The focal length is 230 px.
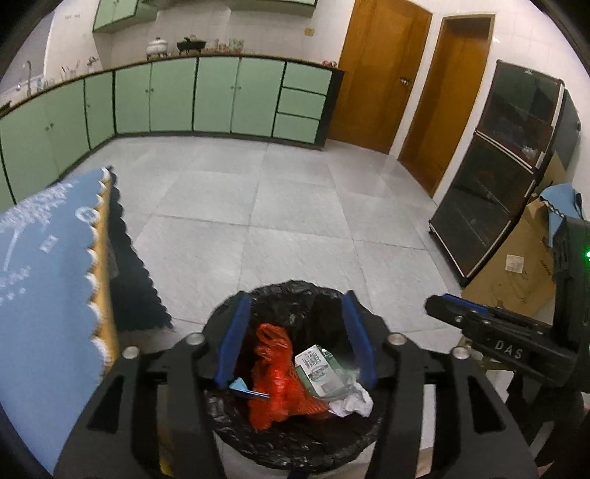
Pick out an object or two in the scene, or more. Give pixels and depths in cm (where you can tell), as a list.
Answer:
- cardboard box (516,265)
- black plastic bag (295,291): 42.3 cm
- black cabinet (505,166)
- crumpled red plastic bag (274,383): 34.6 cm
- green cabinets (221,96): 153.6 cm
- green-and-white carton (318,370): 40.5 cm

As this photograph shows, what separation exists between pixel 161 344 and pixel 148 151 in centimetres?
155.3

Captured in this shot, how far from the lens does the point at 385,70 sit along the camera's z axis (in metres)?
1.788

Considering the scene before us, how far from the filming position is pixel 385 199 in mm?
1496

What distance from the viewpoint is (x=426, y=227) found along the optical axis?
134.9cm

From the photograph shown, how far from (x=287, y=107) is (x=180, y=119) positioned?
3.204ft

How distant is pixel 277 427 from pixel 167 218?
0.950 m

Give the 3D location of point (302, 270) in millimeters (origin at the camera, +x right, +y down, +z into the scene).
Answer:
(22, 112, 873)

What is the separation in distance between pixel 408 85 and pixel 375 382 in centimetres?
284.7

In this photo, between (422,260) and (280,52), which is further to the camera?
(280,52)

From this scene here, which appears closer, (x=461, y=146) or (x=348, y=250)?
(x=348, y=250)

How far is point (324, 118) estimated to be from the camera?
172.6cm

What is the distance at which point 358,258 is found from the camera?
0.991m

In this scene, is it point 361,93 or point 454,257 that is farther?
point 361,93

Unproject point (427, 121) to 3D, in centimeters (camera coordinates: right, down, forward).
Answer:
(146.8, -135.2, 197.2)

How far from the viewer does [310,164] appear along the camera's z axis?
5.406 ft

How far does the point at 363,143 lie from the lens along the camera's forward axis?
2.407m

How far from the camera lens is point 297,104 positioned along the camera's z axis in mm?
1633
